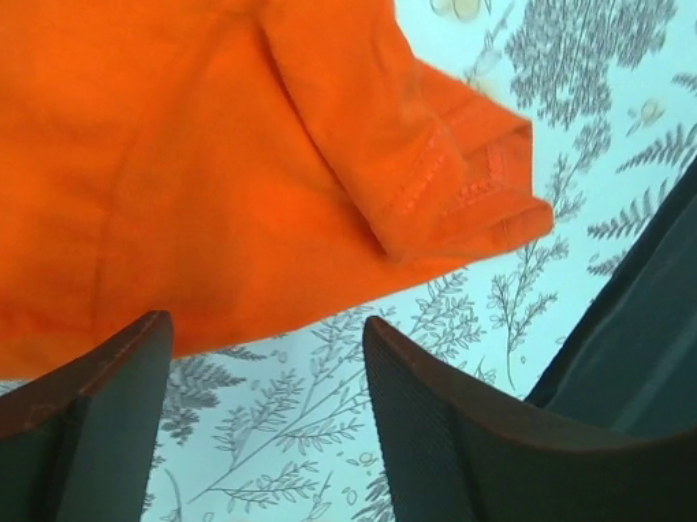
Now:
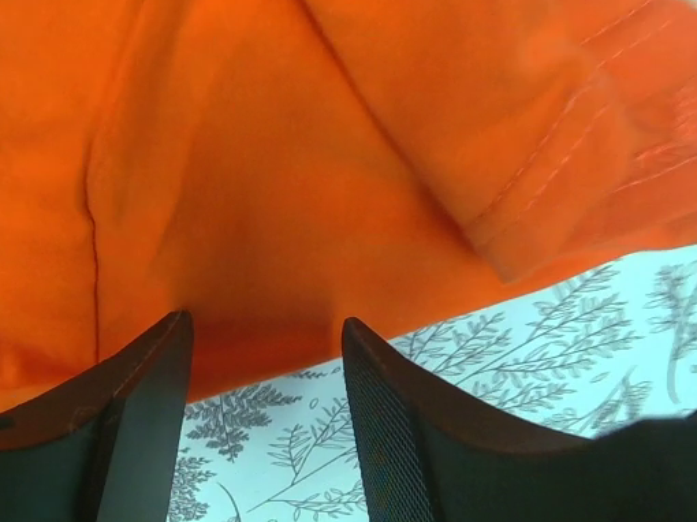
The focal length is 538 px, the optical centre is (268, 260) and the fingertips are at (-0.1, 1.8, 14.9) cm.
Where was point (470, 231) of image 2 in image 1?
[375, 223]
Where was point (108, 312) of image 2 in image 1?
[107, 286]
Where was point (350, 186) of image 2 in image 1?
[297, 198]
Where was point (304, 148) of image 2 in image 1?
[269, 167]
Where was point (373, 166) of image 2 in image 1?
[313, 184]
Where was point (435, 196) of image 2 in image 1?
[354, 203]
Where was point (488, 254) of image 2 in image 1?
[387, 240]
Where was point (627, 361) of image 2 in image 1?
[479, 352]
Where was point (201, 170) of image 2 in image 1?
[199, 176]
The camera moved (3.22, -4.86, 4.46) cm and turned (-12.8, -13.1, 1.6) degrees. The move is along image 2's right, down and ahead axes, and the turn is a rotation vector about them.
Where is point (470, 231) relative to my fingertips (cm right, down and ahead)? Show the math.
Same point in image 1: (375, 223)
Lens distortion: small
Without the rotation = (375, 223) rotated by (12.8, 13.1, -1.6) degrees = (517, 84)
Disparity in y = 84 - 231 = -147 px
Pixels from centre = 84 - 260 = -176 px
Depth = (focal length * move down - pixels from centre * move ahead) / disparity = (538 * (-4.86) - (-176) * 4.46) / (-147) = (-2614.68 - (-784.96)) / (-147) = -1829.72 / (-147) = 12.4 cm
Right of the camera = (x - centre x) * depth / focal length = (470 - 268) * 12.4 / 538 = 4.7 cm
Down from the camera = (y - centre y) * depth / focal length = (231 - 260) * 12.4 / 538 = -0.7 cm
From the fingertips = (right, down, depth) - fingertips = (4.7, -0.7, 12.4) - (-0.1, 1.8, 14.9) = (4.8, -2.5, -2.5) cm
Between the fingers? no
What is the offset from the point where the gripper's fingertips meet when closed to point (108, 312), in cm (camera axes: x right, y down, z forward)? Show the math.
Same point in image 1: (107, 286)
Lens distortion: small
Without the rotation = (107, 286) rotated by (12.8, 13.1, -1.6) degrees = (233, 168)
Disparity in y = 168 - 312 = -144 px
Pixels from centre = 168 - 260 = -92 px
Depth = (focal length * move down - pixels from centre * move ahead) / disparity = (538 * (-4.86) - (-92) * 4.46) / (-144) = (-2614.68 - (-410.32)) / (-144) = -2204.36 / (-144) = 15.3 cm
Right of the camera = (x - centre x) * depth / focal length = (108 - 268) * 15.3 / 538 = -4.6 cm
Down from the camera = (y - centre y) * depth / focal length = (312 - 260) * 15.3 / 538 = 1.5 cm
From the fingertips = (right, down, depth) - fingertips = (-4.6, 1.5, 15.3) - (-0.1, 1.8, 14.9) = (-4.5, -0.3, 0.4) cm
Between the fingers? maybe
